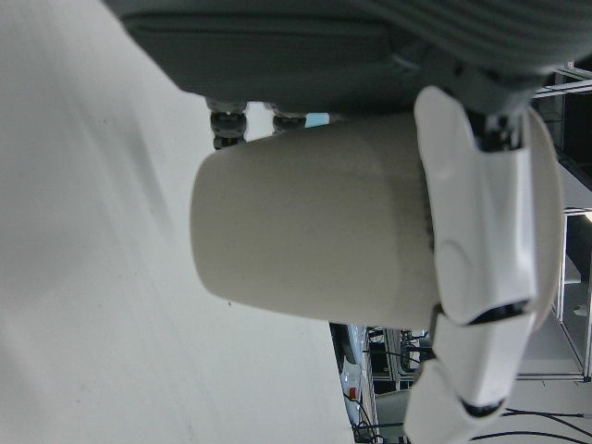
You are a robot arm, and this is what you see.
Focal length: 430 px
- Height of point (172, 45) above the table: 13.9cm
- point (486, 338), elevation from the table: 19.1cm
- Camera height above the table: 18.2cm
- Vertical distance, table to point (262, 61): 15.5cm
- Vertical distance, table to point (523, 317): 19.9cm
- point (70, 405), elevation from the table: 0.0cm
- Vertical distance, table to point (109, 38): 0.0cm
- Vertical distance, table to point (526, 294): 19.9cm
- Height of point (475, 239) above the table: 19.0cm
